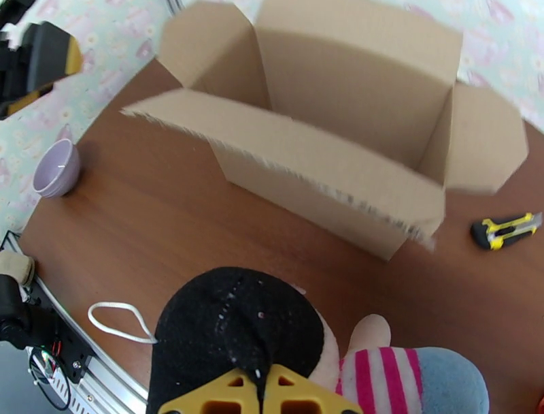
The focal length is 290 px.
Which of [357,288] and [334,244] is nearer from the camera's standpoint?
[357,288]

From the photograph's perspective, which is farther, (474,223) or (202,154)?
(202,154)

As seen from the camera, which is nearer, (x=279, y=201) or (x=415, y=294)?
(x=415, y=294)

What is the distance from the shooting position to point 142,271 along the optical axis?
345 mm

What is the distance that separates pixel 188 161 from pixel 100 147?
0.718ft

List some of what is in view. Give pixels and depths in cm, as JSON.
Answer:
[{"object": "doll", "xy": [238, 327], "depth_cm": 9.1}]

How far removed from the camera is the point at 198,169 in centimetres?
39.4

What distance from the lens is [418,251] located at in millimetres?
298

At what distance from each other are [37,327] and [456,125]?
0.511 m

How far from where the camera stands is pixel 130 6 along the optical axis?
0.479 metres

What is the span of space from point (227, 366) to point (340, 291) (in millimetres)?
234

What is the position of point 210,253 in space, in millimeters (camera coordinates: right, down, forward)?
(-62, 30, 340)

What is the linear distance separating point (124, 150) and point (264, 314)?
455mm

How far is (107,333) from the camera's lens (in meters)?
0.318

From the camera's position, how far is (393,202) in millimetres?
135

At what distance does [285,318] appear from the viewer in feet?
0.330

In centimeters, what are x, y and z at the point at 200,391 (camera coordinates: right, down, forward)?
(-1.8, 4.6, 7.0)

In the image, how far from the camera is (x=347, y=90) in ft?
0.937
